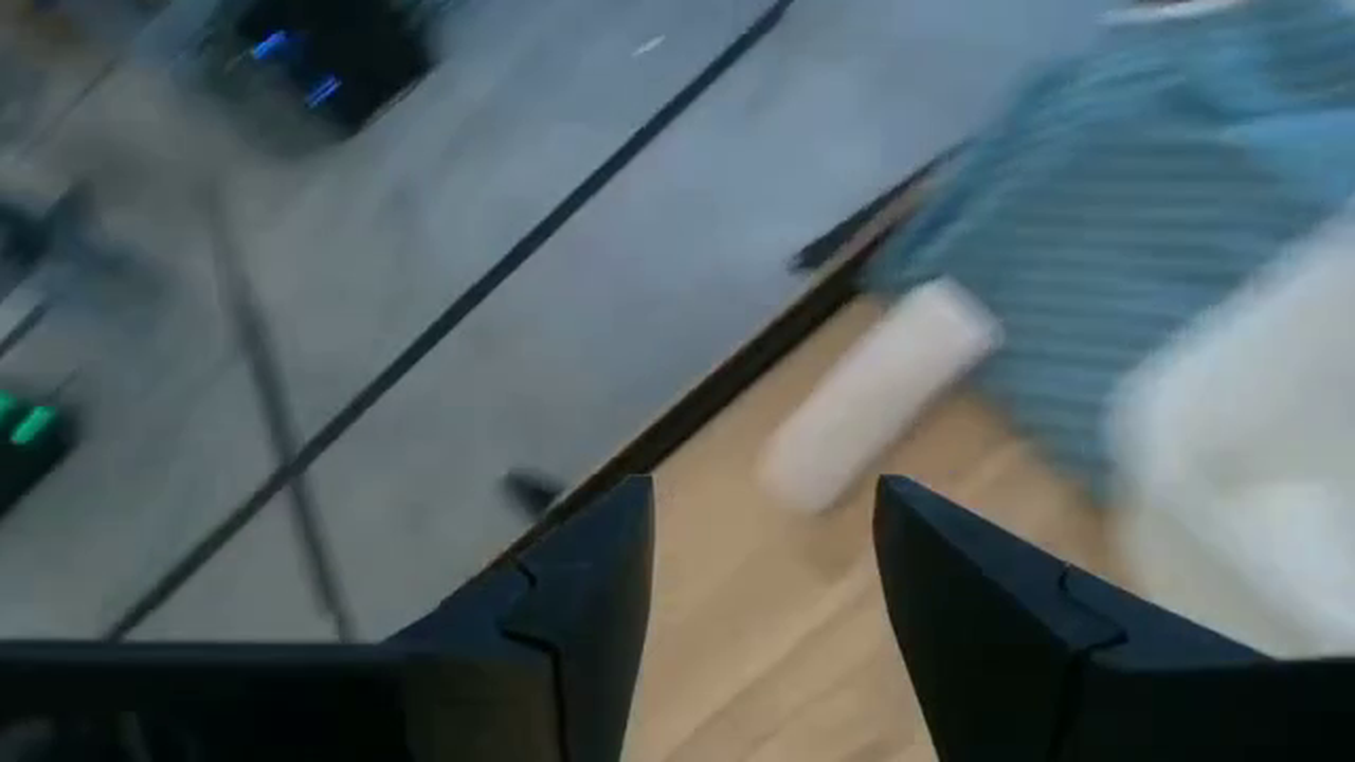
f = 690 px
distance from camera to the blue-green cloth at pixel (1146,202):
394 millimetres
the white roll at pixel (879,396) max extent:
185 millimetres
object width the white roll at pixel (879,396):
64 millimetres
the white roll at pixel (879,396) depth:
444 millimetres
distance from the white roll at pixel (879,396) to the blue-green cloth at pixel (1146,202):
188 millimetres
